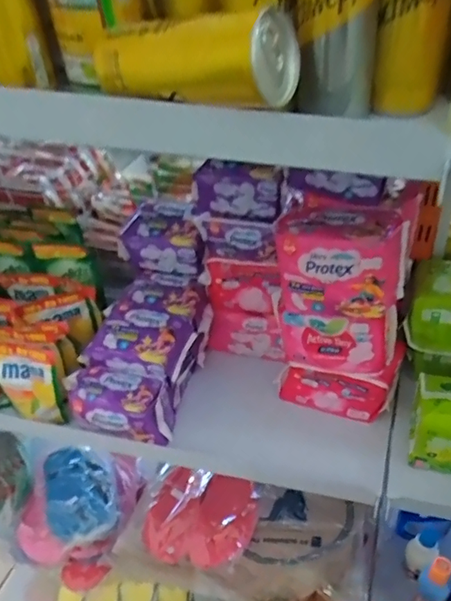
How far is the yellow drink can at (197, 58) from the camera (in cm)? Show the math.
Edge pixels: (93, 58), (300, 58)
Physical size ≈ 13.3 cm
Apparent size = 300 − 93 = 207 px
Focal length ≈ 520 px
Distance from the camera = focal length × physical size / apparent size = 520 × 13.3 / 207 = 33.4 cm
